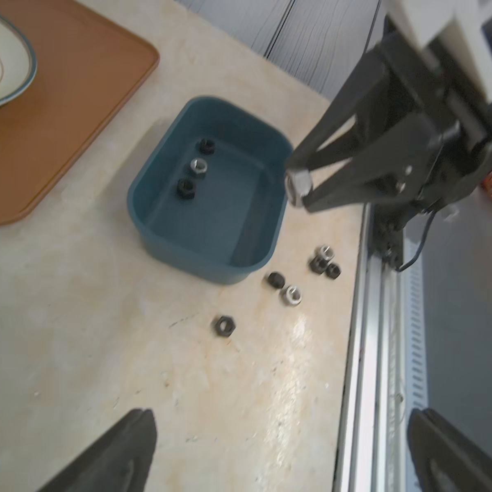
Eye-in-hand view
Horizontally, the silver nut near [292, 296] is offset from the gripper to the right.
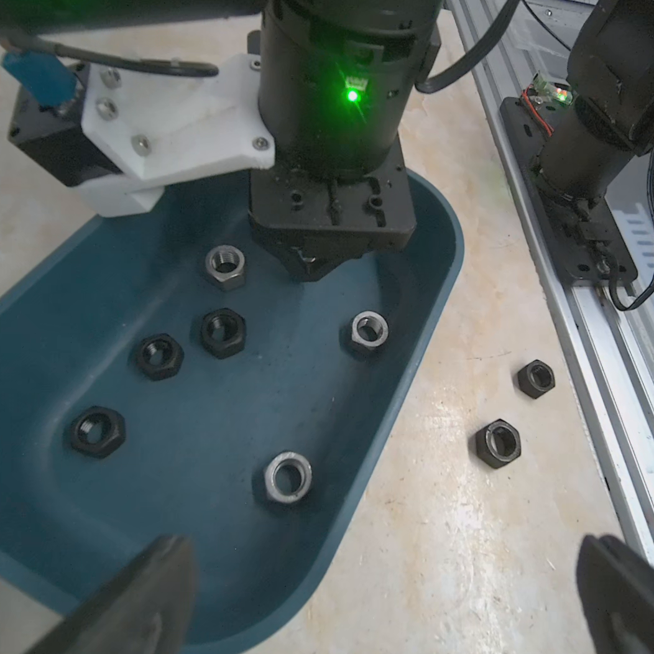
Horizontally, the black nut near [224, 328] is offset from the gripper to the left.
